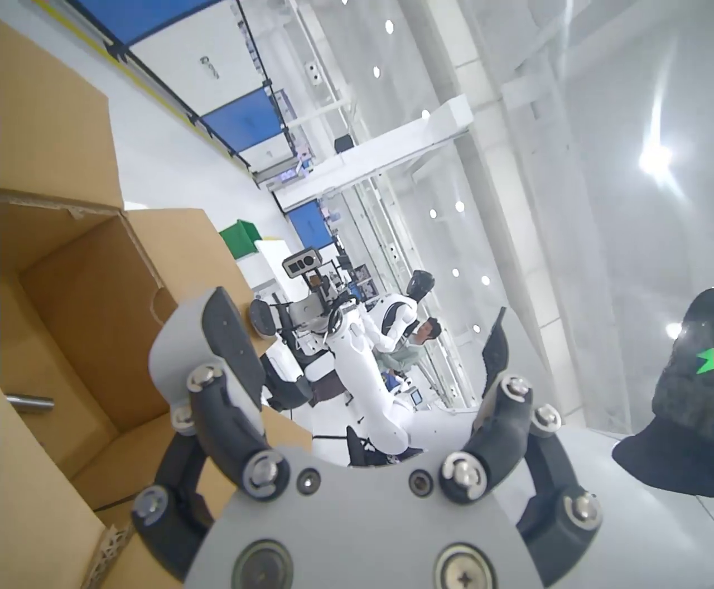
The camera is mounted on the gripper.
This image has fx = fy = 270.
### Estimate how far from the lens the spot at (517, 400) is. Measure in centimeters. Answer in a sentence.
In camera coordinates, the spot at (517, 400) has a depth of 7.2cm.

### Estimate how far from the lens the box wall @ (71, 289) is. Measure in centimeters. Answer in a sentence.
In camera coordinates, the box wall @ (71, 289) has a depth of 27.5cm.

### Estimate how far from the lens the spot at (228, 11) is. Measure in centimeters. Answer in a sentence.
In camera coordinates, the spot at (228, 11) has a depth of 198.1cm.

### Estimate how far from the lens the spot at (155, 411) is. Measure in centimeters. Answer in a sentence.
In camera coordinates, the spot at (155, 411) has a depth of 30.9cm.

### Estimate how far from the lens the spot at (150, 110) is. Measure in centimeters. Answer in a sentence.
In camera coordinates, the spot at (150, 110) has a depth of 219.7cm.

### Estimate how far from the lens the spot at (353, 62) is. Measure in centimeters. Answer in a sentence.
In camera coordinates, the spot at (353, 62) has a depth of 509.7cm.

